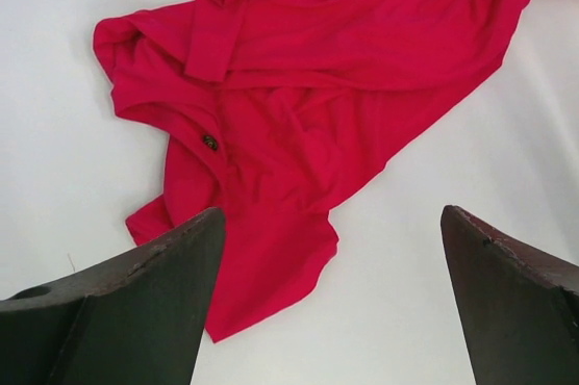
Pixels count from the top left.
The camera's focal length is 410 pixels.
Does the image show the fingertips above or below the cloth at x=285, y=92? Below.
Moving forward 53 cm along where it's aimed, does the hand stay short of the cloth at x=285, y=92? Nope.
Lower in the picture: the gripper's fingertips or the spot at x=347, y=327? The spot at x=347, y=327.
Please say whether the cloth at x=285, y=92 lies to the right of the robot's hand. Nope.
